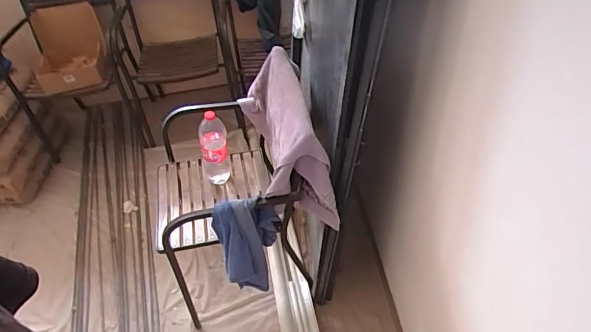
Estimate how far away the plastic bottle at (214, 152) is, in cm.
141.8
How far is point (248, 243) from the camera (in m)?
1.19
